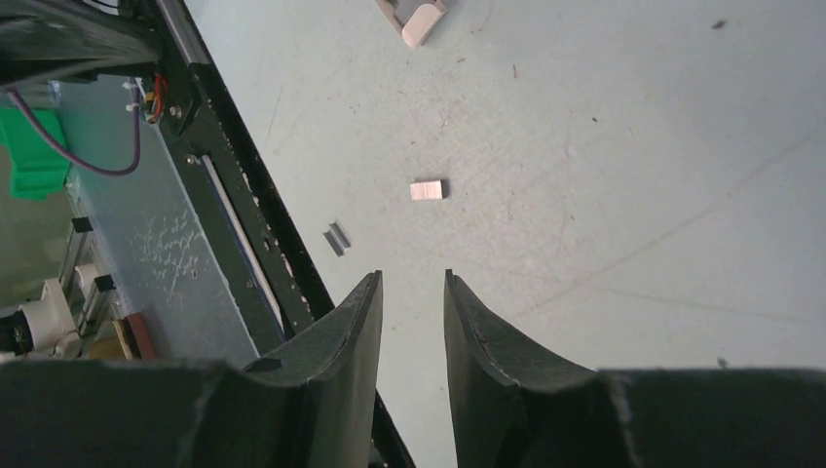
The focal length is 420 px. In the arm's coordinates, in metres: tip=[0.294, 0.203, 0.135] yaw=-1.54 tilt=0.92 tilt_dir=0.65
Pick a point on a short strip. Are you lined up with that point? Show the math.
Short strip: pixel (338, 236)
Where the gripper would land if lowered straight down: (541, 230)
Offset right in the picture ~ -0.175 m
Offset up in the picture ~ -0.025 m
Picture right, in the arm's axes = (cos(yaw), sin(yaw)) = (cos(-1.54), sin(-1.54)) = (0.031, -1.000)
Picture up, in the arm's axes = (-sin(yaw), cos(yaw)) = (1.000, 0.031)
Move = offset right * picture right + offset up * picture up = -0.175 * (0.031, -1.000) + (-0.025) * (1.000, 0.031) = (-0.030, 0.174) m
New position = tip + move = (0.294, 0.203) + (-0.030, 0.174) = (0.264, 0.377) m
Length of the move = sqrt((-0.030)**2 + 0.174**2) = 0.177 m
Lined up (within 0.02 m)? 0.177 >= 0.02, so no
